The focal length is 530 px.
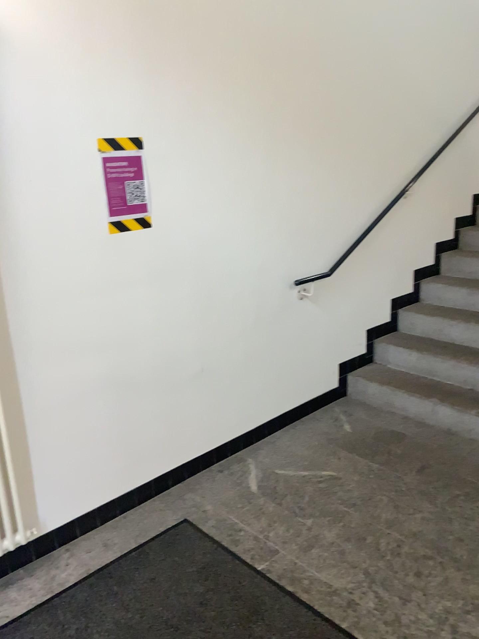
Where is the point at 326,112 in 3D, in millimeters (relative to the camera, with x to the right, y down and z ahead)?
(496, -1121, 2979)

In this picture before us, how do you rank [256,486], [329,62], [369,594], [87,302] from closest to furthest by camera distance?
[369,594] < [87,302] < [256,486] < [329,62]

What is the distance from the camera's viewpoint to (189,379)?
103 inches

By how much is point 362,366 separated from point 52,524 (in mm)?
2165

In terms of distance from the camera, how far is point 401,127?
3.51 m

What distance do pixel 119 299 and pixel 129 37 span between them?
1045 mm

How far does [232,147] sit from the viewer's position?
8.36 ft

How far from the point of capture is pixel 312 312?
3.19m

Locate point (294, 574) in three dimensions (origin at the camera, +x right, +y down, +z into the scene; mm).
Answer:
(212, 992, 2016)

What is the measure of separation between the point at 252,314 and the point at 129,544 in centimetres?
125

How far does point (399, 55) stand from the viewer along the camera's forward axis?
3.36m

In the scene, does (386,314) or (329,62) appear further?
(386,314)

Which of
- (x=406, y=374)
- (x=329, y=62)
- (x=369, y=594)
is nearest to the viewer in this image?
(x=369, y=594)

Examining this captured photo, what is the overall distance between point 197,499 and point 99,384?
736 millimetres

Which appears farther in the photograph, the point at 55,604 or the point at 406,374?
the point at 406,374

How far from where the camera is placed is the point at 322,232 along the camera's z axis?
3.13 metres

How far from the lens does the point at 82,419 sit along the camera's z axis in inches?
88.1

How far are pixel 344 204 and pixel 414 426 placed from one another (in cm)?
138

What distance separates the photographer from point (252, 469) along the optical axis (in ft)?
9.00

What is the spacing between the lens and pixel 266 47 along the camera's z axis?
102 inches

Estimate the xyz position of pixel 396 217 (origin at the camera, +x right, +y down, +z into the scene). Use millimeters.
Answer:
(1095, -659, 3678)

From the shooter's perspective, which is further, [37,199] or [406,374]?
[406,374]

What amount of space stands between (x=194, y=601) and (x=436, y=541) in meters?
1.01
